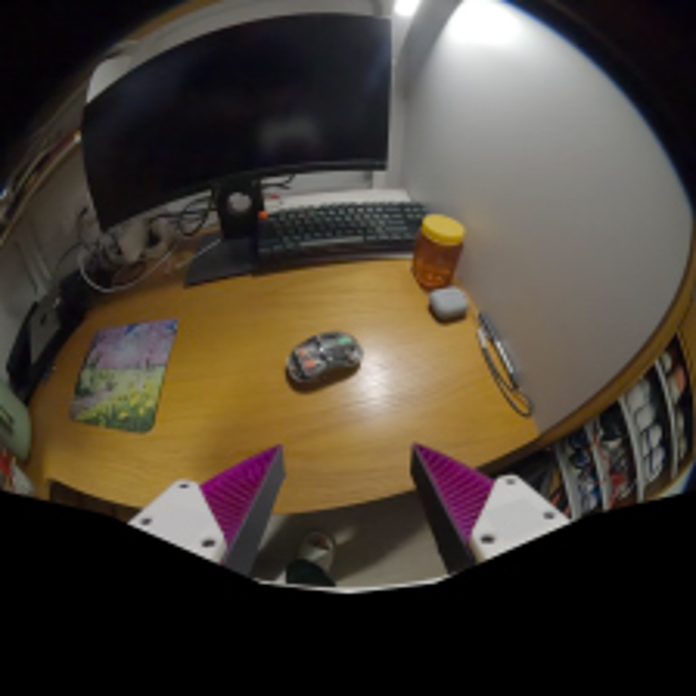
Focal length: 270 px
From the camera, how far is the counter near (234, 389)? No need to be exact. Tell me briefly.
Measured from the camera, the counter near (234, 389) is 14 in away.
